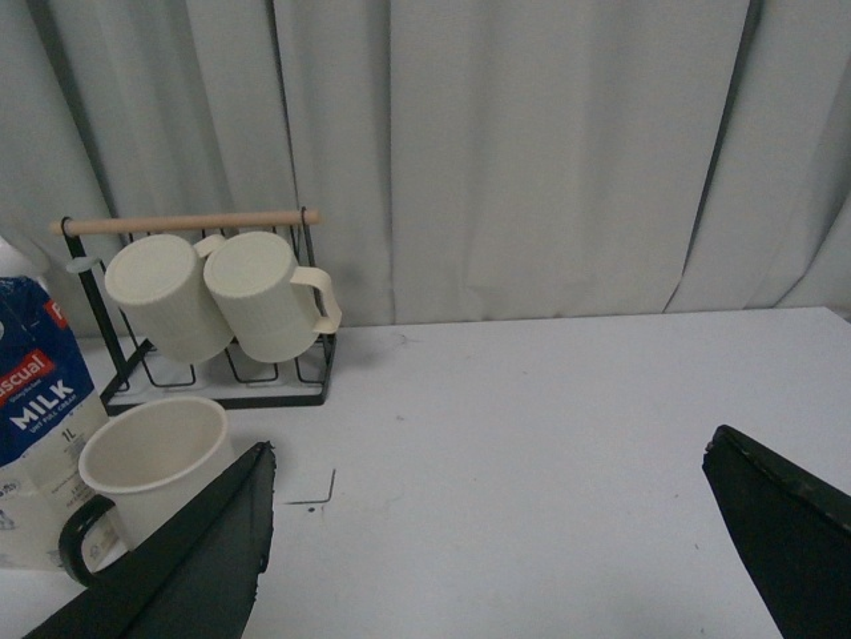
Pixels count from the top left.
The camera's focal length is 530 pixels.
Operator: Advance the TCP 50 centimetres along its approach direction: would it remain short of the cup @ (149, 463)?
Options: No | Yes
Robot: No
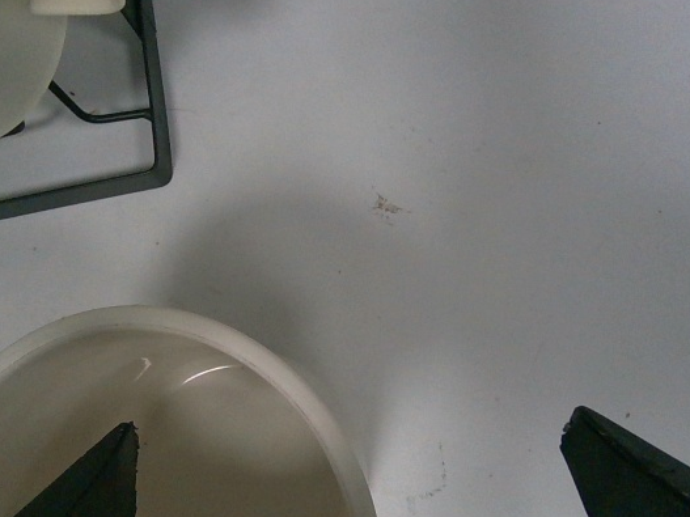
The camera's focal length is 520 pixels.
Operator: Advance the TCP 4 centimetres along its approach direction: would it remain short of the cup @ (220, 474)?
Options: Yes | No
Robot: Yes
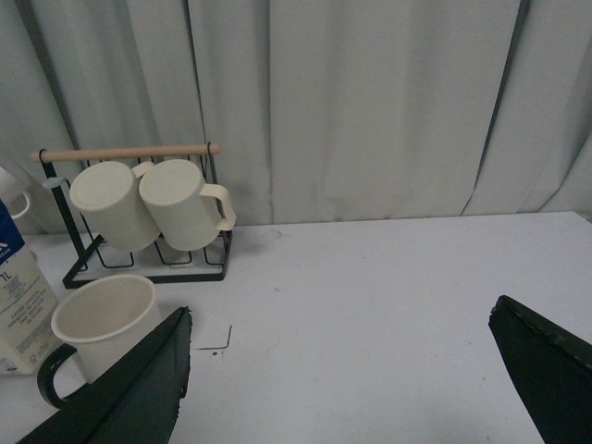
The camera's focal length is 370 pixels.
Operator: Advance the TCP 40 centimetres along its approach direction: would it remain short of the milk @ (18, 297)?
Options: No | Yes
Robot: No
